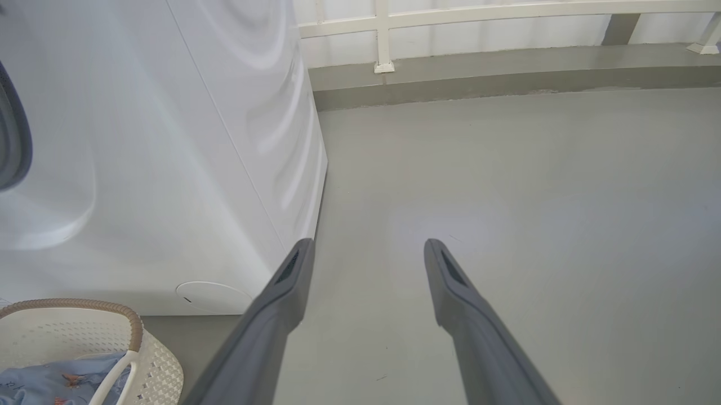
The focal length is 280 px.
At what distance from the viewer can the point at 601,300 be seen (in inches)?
15.43

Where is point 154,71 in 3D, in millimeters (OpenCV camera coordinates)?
(-132, -84, 169)

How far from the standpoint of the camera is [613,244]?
45.6 centimetres

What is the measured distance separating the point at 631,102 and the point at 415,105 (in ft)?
2.026

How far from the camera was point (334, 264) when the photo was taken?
49.4cm

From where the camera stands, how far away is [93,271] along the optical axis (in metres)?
0.335

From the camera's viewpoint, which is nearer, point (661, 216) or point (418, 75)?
point (661, 216)

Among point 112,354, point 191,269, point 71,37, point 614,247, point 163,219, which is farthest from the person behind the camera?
point 614,247

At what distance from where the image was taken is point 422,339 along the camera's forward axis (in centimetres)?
38.5

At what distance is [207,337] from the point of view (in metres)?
0.418

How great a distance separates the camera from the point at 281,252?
1.188 feet

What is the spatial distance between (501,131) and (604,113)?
0.309 meters

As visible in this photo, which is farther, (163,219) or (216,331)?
(216,331)

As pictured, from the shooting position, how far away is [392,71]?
903mm

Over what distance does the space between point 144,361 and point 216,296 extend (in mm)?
104

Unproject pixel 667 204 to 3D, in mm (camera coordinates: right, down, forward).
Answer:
(577, -1, 498)

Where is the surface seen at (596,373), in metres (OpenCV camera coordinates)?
(0.289, 0.208, 0.328)

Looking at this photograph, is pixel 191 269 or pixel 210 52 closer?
pixel 210 52

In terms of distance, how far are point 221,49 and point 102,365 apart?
1.516 feet

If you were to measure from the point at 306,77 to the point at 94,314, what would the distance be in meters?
0.488

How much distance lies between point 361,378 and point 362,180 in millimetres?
405

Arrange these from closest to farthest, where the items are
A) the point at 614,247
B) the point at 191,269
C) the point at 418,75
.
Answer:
1. the point at 191,269
2. the point at 614,247
3. the point at 418,75

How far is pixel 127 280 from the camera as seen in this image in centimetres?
34.9
